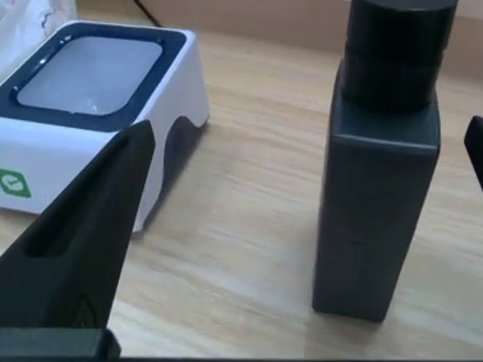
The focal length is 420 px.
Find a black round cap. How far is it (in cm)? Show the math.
Location: (404, 4)
Edges: (348, 27), (443, 49)
Apparent span = sqrt((443 - 348)**2 + (49 - 27)**2) = 98 px
Real span ~ 2.7 cm
Depth = focal length * real span / apparent span = 420 * 2.7 / 98 = 11.6 cm
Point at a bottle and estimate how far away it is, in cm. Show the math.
Location: (383, 113)
Edges: (327, 134), (439, 148)
Apparent span = sqrt((439 - 327)**2 + (148 - 134)**2) = 113 px
Real span ~ 3.3 cm
Depth = focal length * real span / apparent span = 420 * 3.3 / 113 = 12.3 cm
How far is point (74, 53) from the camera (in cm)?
25.5
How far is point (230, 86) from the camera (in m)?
0.35
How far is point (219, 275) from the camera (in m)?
0.22
